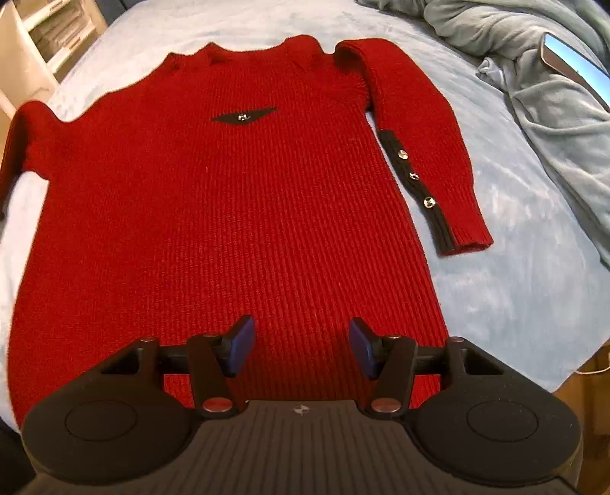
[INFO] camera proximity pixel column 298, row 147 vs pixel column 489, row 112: pixel column 298, row 147
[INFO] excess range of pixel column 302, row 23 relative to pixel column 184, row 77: 10.7 centimetres
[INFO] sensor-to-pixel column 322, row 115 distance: 30.8 centimetres
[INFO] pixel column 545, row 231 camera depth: 27.2 centimetres
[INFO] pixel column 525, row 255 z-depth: 26.2 centimetres
